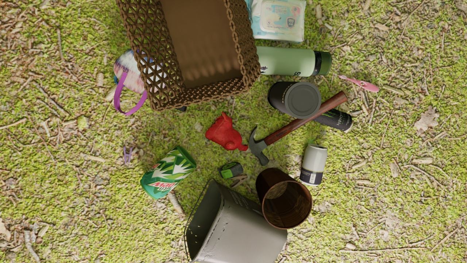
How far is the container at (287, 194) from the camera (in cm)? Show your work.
Edges: (279, 169), (279, 228)
Actual size across the view ≈ 16.6 cm
Apparent size = 228 - 169 = 59 px
Focal length ≈ 330 px
Depth = focal length * actual size / apparent size = 330 * 16.6 / 59 = 92.8 cm
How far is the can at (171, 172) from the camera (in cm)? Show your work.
Edges: (146, 192), (189, 153)
Actual size across the view ≈ 16.0 cm
Apparent size = sqrt((189 - 146)^2 + (192 - 153)^2) = 58 px
Depth = focal length * actual size / apparent size = 330 * 16.0 / 58 = 91.0 cm
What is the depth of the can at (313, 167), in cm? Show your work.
Edges: (318, 144), (308, 185)
Actual size across the view ≈ 12.3 cm
Apparent size = sqrt((318 - 308)^2 + (185 - 144)^2) = 42 px
Depth = focal length * actual size / apparent size = 330 * 12.3 / 42 = 96.6 cm
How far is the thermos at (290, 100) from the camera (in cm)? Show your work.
Edges: (267, 99), (321, 99)
Actual size across the view ≈ 13.6 cm
Apparent size = 321 - 267 = 54 px
Depth = focal length * actual size / apparent size = 330 * 13.6 / 54 = 83.1 cm
